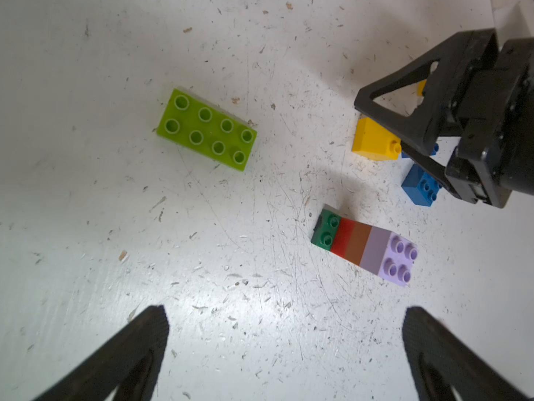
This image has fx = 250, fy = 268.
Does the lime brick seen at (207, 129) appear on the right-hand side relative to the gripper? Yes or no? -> no
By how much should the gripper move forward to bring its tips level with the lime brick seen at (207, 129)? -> 10.7 centimetres
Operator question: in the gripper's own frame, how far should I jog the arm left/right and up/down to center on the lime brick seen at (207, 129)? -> 5.5 centimetres left / 4.1 centimetres up
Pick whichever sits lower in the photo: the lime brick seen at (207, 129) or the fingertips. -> the fingertips
